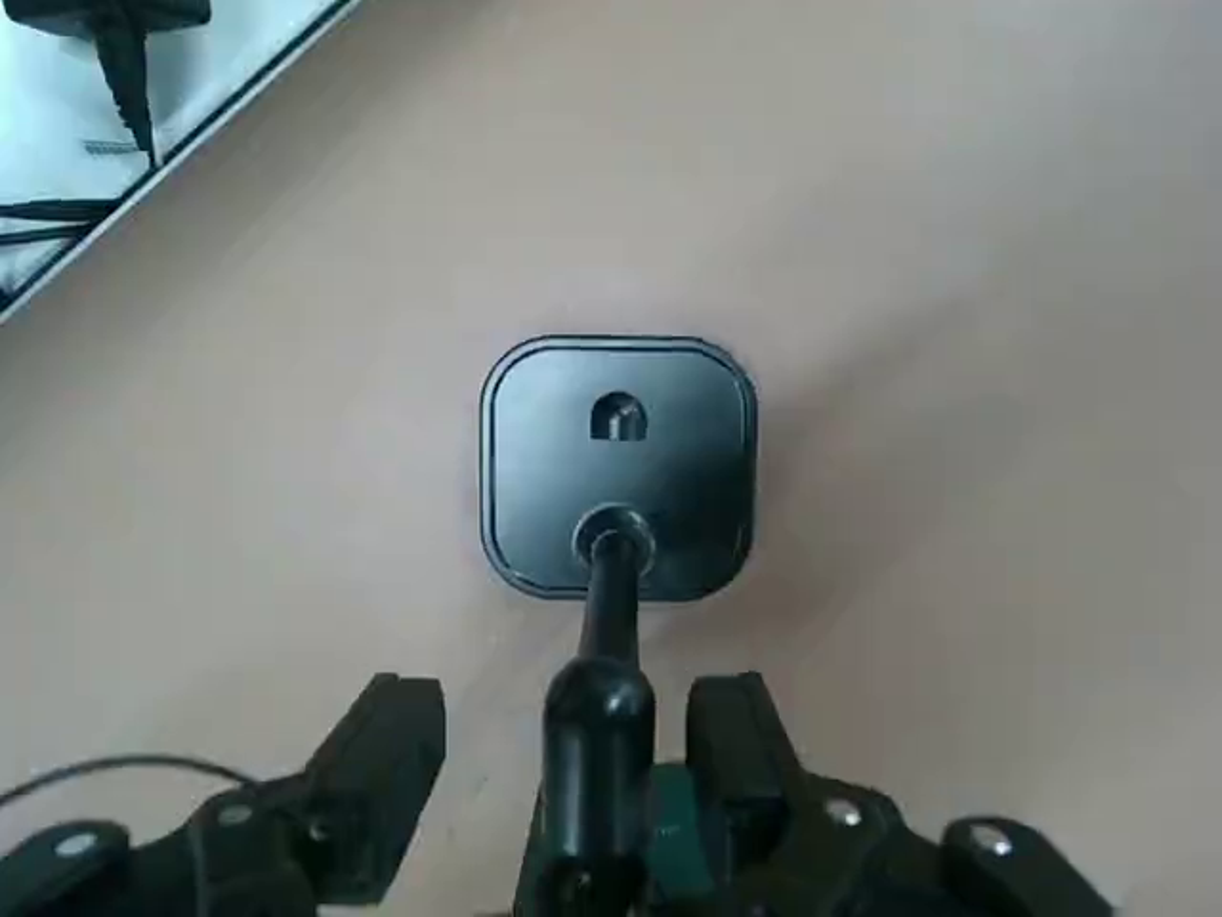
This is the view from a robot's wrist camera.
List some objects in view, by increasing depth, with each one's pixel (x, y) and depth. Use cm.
- black square-base stand: [583, 438]; 33.4 cm
- white tray: [62, 132]; 34.8 cm

